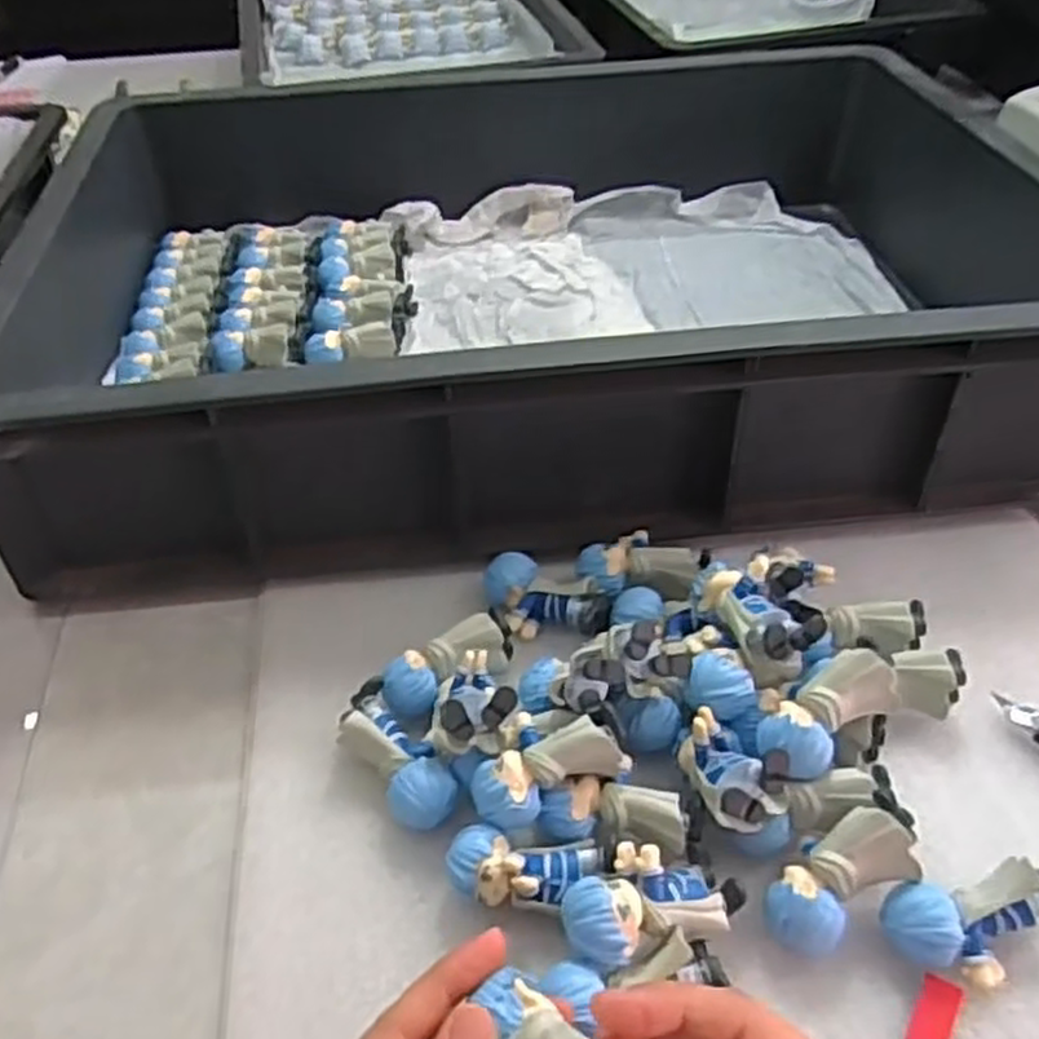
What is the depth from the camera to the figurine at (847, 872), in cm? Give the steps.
Edges: (773, 936), (908, 826)
Real size parallel to the image plane ≈ 6.2 cm
Size in the image = √((908 − 773)² + (936 − 826)²) = 174 px
Focal length ≈ 950 px
Distance = focal length × real size ÷ size in the image = 950 × 6.2 ÷ 174 = 33.9 cm
